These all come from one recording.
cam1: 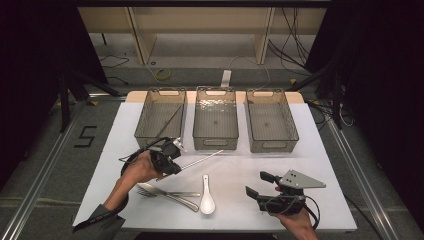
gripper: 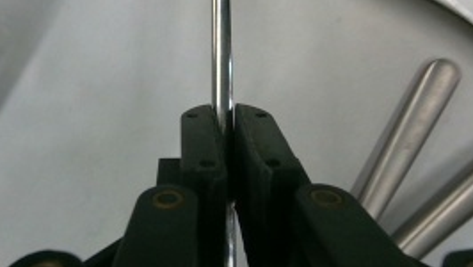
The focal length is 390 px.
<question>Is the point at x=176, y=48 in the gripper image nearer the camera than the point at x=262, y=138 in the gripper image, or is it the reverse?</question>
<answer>the point at x=262, y=138 in the gripper image</answer>
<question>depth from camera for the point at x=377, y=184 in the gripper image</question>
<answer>15.3 centimeters</answer>
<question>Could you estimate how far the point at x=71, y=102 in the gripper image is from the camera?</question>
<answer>14.0 centimeters</answer>
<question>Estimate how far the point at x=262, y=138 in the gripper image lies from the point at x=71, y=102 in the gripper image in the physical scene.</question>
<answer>8.8 centimeters</answer>
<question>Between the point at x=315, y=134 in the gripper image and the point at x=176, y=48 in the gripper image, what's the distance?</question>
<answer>6.2 centimeters</answer>
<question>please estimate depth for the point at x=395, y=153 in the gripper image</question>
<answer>15.4 centimeters</answer>
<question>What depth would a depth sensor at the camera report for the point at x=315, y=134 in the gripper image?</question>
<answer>15.1 centimeters</answer>
